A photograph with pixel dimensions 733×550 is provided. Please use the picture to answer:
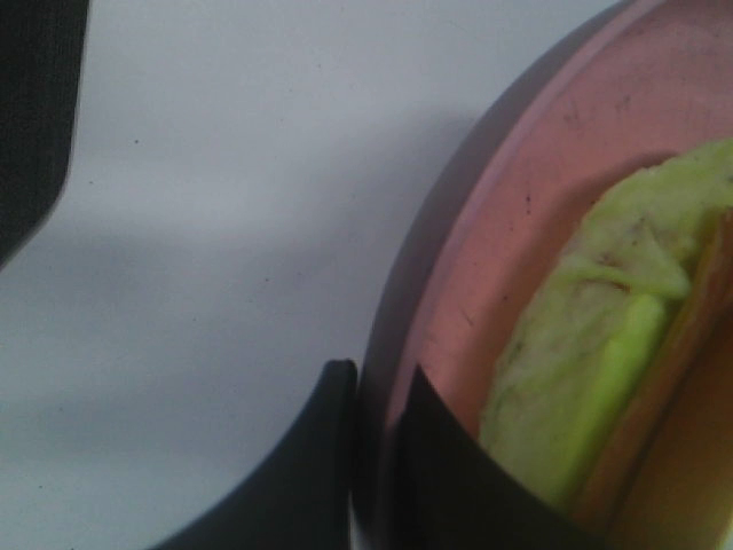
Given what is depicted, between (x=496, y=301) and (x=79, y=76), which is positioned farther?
(x=79, y=76)

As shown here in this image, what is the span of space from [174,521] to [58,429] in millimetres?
69

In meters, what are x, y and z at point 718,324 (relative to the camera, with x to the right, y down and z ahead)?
(0.074, 0.015, 0.121)

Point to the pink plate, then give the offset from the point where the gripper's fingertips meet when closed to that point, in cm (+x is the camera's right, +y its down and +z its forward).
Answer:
(505,196), offset (3.0, -4.3, 0.3)

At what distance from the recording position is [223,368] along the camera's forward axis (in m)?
0.248

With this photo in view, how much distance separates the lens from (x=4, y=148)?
0.194 m

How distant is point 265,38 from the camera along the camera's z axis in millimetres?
221

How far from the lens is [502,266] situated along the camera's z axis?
12.7cm

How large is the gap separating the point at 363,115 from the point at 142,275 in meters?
0.112

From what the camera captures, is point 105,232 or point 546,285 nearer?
point 546,285

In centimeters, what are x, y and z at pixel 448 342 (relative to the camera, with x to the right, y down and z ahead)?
(1.8, 1.9, 12.3)

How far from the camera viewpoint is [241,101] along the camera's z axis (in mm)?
223

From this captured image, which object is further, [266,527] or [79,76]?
[79,76]

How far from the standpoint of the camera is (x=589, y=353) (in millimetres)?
123

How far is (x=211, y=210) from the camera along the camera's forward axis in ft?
0.752

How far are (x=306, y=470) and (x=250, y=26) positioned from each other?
185mm

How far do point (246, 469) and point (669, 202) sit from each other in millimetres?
214

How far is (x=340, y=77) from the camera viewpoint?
0.237 meters
